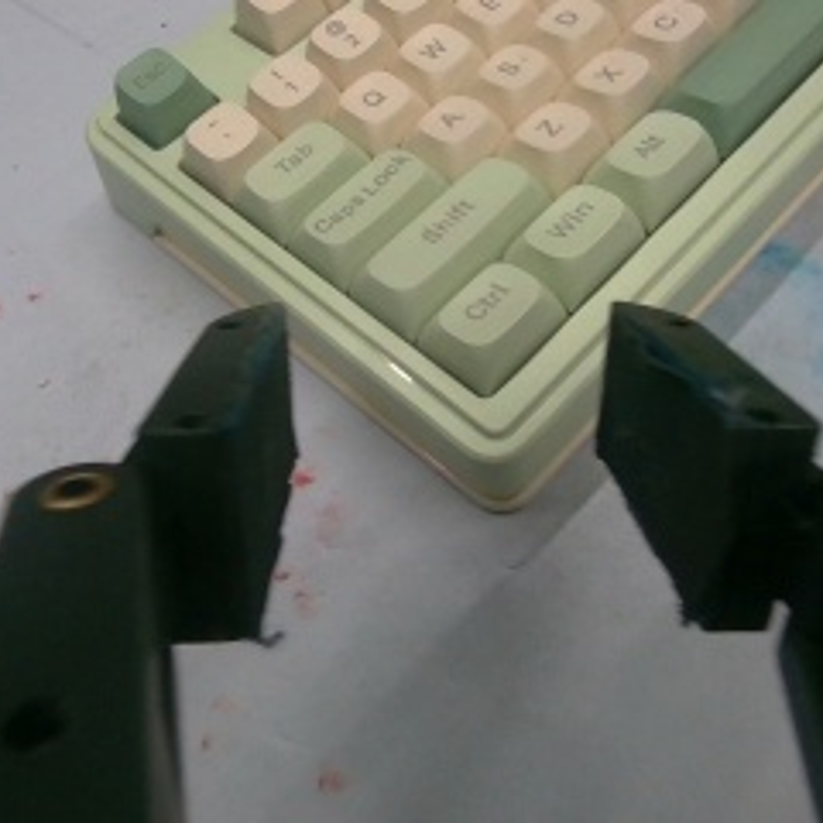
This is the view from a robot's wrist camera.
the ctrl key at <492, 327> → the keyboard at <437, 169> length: 4 cm.
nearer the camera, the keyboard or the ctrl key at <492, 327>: The ctrl key.
